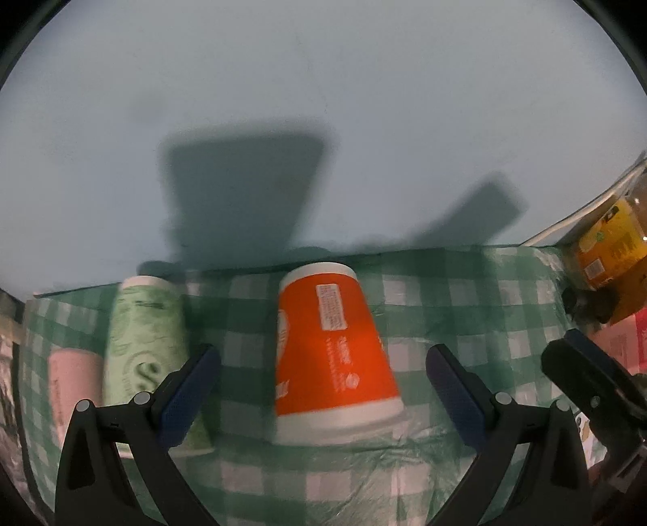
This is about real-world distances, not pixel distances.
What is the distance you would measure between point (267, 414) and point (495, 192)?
0.839ft

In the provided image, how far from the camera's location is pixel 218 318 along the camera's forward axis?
204 millimetres

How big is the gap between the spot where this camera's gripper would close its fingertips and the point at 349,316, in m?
0.023

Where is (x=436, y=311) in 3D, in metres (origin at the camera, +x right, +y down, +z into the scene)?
(0.107, 0.037, 0.213)

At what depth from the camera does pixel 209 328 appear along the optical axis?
0.656 ft

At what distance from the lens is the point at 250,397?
0.177m

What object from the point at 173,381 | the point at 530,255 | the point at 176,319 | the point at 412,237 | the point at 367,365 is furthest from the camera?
the point at 530,255

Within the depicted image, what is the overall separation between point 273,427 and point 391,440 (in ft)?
0.317

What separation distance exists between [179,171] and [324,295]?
0.373 ft

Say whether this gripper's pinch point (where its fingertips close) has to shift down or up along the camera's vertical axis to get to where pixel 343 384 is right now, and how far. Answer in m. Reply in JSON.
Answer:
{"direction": "down", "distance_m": 0.021}

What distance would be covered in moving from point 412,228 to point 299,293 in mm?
112

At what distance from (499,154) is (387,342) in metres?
0.171

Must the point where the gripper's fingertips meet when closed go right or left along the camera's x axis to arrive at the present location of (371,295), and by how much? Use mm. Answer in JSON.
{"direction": "right", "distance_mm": 45}

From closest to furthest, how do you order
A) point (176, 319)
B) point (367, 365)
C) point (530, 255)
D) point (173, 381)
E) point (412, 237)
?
1. point (173, 381)
2. point (367, 365)
3. point (176, 319)
4. point (412, 237)
5. point (530, 255)

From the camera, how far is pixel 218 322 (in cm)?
20.3

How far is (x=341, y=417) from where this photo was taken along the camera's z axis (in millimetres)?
103

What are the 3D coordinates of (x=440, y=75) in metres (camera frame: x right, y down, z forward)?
(0.055, -0.090, 0.077)

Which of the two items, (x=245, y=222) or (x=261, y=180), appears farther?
(x=245, y=222)

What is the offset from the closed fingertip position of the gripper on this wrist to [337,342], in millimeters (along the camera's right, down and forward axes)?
(9, 4, 1)

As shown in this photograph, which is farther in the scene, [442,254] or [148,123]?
[442,254]

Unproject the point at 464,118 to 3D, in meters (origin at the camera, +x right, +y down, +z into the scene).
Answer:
(0.077, -0.083, 0.099)

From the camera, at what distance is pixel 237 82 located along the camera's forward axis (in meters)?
0.077

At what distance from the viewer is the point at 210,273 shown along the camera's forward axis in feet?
0.728

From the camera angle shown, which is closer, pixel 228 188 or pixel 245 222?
pixel 228 188

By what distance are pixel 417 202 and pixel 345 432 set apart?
15.5 cm

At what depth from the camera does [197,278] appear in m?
0.219

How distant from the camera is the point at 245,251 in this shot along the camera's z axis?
20.2cm
